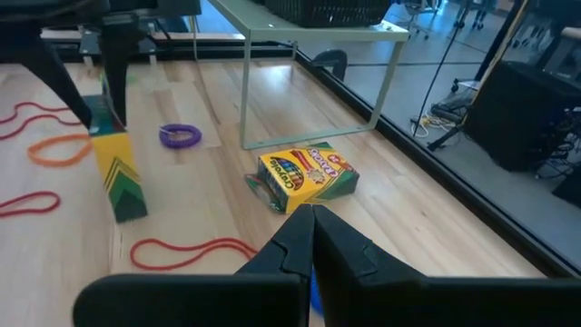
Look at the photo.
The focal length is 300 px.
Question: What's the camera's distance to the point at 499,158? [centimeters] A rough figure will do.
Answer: 203 cm.

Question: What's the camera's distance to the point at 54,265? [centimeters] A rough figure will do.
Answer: 24 cm.

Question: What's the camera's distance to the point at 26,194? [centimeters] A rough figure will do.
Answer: 29 cm.

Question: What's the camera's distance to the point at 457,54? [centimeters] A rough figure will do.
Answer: 392 cm.

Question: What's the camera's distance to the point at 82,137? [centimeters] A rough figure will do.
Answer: 37 cm.

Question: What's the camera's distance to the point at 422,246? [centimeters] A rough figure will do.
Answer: 31 cm.

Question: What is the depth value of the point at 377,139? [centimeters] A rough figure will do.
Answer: 46 cm.

